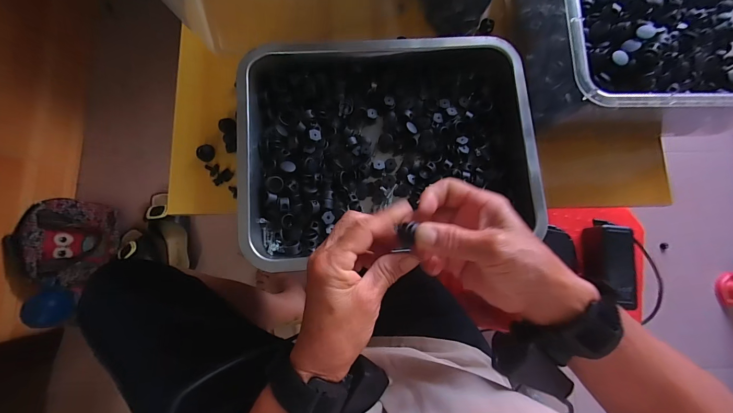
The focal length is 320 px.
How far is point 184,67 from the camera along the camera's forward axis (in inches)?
15.15

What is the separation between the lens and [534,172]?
34.6cm

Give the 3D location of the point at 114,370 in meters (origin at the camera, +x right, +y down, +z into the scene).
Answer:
(-0.327, 0.212, 0.420)

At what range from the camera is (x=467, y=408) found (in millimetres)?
234

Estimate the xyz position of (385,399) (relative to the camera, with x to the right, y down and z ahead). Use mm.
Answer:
(16, 163, 274)

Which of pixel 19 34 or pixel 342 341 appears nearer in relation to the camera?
pixel 342 341

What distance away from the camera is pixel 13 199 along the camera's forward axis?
71.1 centimetres

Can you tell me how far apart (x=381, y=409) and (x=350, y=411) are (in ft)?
0.10

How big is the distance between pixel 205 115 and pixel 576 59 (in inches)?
15.02

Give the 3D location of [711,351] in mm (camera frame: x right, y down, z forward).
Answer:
(1069, 447, 1006)

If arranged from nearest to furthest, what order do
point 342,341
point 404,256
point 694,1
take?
point 342,341 → point 404,256 → point 694,1

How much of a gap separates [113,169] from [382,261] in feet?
3.44

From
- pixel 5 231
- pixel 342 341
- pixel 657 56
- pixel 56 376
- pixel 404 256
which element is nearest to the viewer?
pixel 342 341

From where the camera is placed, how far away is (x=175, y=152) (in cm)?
37.1

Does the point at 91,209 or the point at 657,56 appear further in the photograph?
the point at 91,209

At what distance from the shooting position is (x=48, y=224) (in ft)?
2.43

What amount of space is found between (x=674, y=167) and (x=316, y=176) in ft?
4.88

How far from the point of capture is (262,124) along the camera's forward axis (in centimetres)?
36.5

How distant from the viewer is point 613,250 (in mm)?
525

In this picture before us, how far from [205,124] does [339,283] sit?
27.5 centimetres

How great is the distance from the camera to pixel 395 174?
38.4 centimetres

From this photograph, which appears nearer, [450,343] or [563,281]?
[563,281]

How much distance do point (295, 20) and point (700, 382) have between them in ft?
1.69
